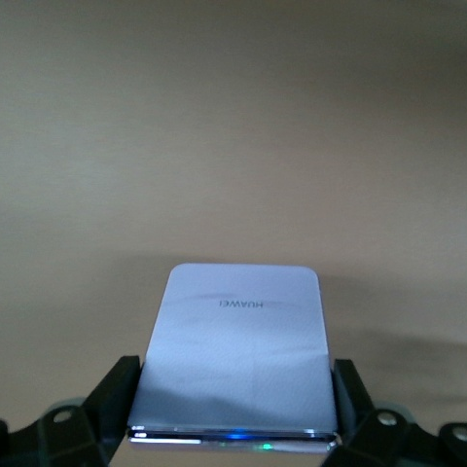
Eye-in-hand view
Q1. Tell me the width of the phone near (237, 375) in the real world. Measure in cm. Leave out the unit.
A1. 7.2

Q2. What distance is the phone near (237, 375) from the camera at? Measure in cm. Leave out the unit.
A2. 14.1

